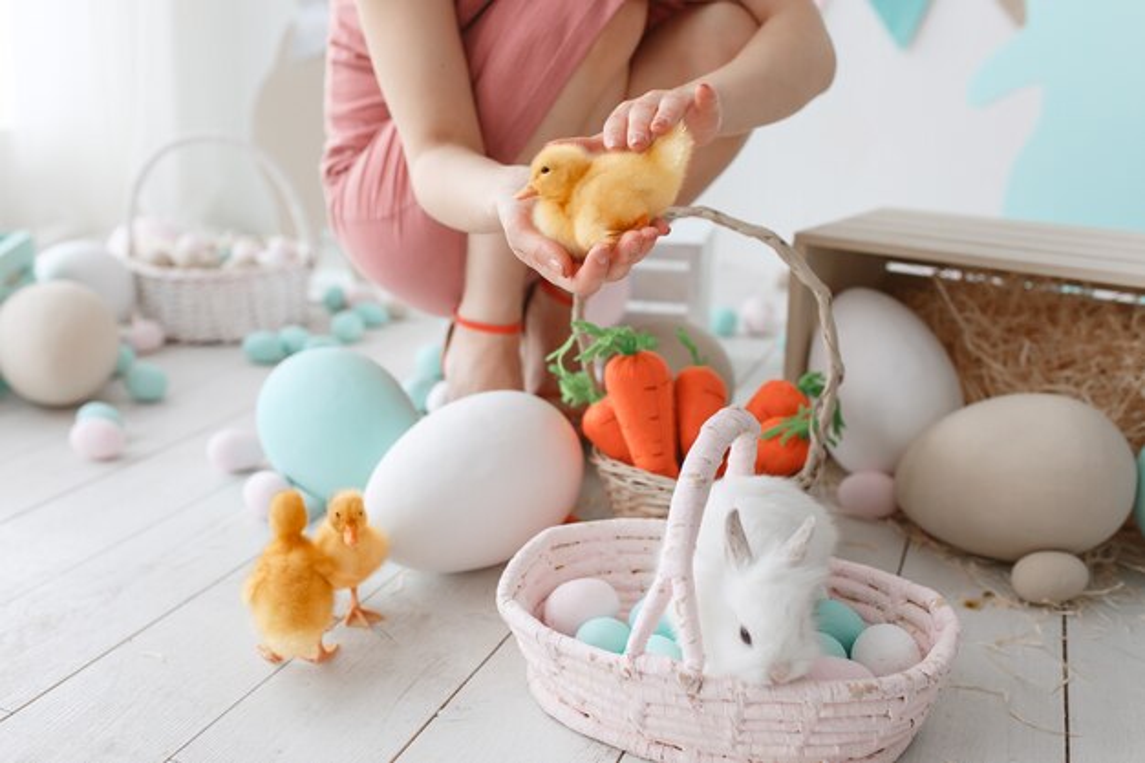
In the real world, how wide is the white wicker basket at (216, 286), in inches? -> 10.0 inches
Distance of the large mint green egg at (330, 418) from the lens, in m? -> 1.578 meters
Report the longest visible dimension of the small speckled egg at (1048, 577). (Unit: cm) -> 6.5 centimeters
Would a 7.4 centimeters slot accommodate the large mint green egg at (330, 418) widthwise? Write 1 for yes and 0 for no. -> 0
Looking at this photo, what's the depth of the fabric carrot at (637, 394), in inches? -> 59.8 inches
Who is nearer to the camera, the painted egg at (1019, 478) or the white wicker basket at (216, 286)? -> The painted egg
